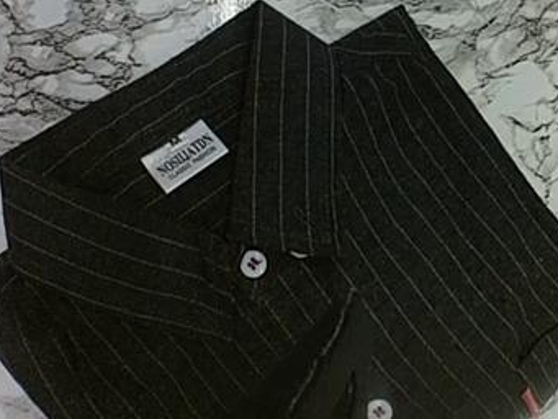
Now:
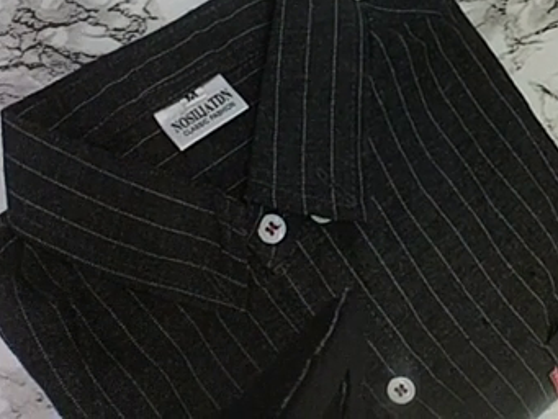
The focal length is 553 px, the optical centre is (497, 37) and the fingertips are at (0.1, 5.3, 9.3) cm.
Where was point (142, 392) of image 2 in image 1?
[137, 416]
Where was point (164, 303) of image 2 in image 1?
[156, 334]
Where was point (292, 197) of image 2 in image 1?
[270, 235]
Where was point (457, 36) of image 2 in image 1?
[426, 75]
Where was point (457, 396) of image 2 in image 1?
[432, 417]
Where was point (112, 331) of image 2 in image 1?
[108, 361]
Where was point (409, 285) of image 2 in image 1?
[384, 314]
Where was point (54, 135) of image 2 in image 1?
[49, 180]
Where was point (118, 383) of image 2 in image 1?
[116, 409]
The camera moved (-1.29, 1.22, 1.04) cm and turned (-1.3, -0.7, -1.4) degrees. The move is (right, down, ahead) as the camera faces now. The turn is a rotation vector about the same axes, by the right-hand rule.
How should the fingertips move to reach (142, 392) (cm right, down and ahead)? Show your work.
In image 1: (137, 416)
Lens distortion: too large to triangulate
Depth: about 13.5 cm
Right of the camera: about -12.2 cm
Down from the camera: about 12.2 cm
Offset = (right, down, depth) - fingertips = (-12.2, 12.2, 13.5) - (0.1, 5.3, 9.3) = (-12.3, 6.9, 4.2) cm
Would closing now pinch that exact spot? no
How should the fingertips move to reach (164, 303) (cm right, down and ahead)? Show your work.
In image 1: (156, 334)
Lens distortion: too large to triangulate
Depth: about 16.0 cm
Right of the camera: about -12.2 cm
Down from the camera: about 9.7 cm
Offset = (right, down, depth) - fingertips = (-12.2, 9.7, 16.0) - (0.1, 5.3, 9.3) = (-12.3, 4.4, 6.7) cm
Would closing now pinch that exact spot? no
